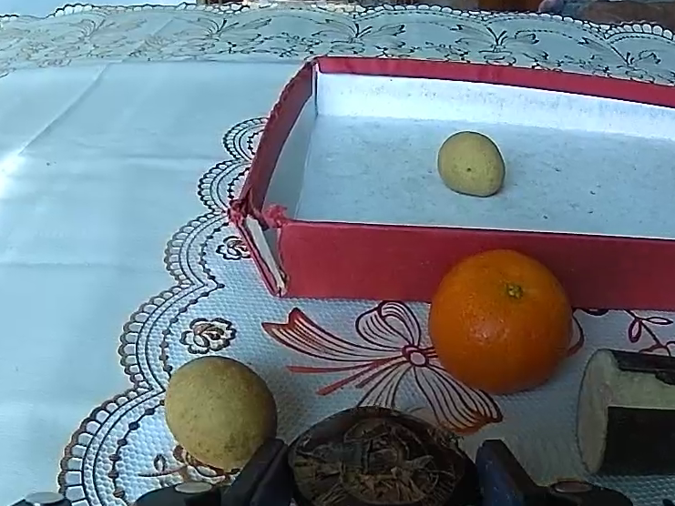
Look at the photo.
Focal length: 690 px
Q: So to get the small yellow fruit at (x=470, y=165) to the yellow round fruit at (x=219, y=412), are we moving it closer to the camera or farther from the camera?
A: Closer.
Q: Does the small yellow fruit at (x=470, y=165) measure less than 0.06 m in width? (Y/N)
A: Y.
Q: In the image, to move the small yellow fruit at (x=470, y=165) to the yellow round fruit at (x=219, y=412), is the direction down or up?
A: Down.
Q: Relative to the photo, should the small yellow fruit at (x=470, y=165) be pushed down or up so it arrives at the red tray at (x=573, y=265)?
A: Down.
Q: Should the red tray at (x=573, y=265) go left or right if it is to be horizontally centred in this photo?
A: Left.
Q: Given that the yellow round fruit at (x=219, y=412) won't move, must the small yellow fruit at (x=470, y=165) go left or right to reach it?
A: Left.
